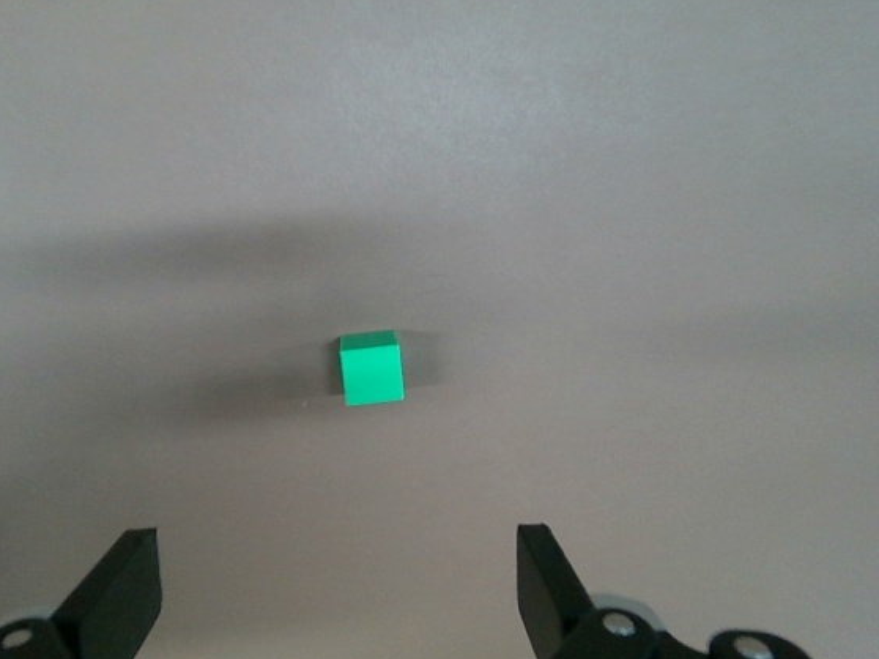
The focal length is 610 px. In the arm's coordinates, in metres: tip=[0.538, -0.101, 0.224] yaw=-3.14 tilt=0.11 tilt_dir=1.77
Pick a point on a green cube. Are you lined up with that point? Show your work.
Green cube: at (372, 369)
Where the gripper would land: (349, 327)
Error right in the image ≈ 0.013 m
Error up in the image ≈ -0.019 m
Image right, in the arm's axes = (cos(yaw), sin(yaw)) = (cos(-3.14), sin(-3.14)) = (-1.000, -0.002)
Image up, in the arm's axes = (-sin(yaw), cos(yaw)) = (0.002, -1.000)
Move = error right × image right + error up × image up = 0.013 × (-1.000, -0.002) + (-0.019) × (0.002, -1.000) = (-0.013, 0.019) m
New position = tip + move = (0.538, -0.101) + (-0.013, 0.019) = (0.525, -0.082) m
Length of the move = √((-0.013)² + 0.019²) = 0.023 m
Lined up (within 0.02 m)? 0.023 ≥ 0.02, so no
